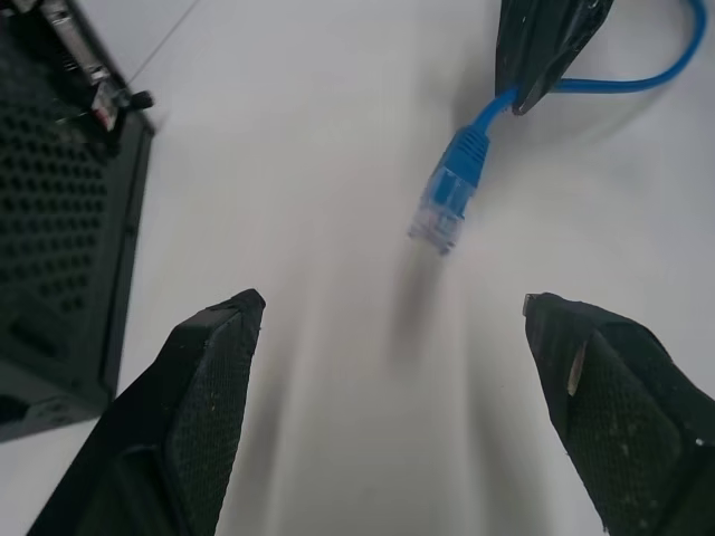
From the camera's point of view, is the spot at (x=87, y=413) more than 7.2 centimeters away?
Yep.

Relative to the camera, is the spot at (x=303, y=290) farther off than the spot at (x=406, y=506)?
Yep.

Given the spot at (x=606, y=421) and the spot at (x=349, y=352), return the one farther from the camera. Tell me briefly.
That's the spot at (x=349, y=352).

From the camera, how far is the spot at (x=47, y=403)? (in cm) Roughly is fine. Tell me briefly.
It's 15 centimeters away.

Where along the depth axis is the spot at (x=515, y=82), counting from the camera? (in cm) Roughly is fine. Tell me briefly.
It's about 15 centimeters away.

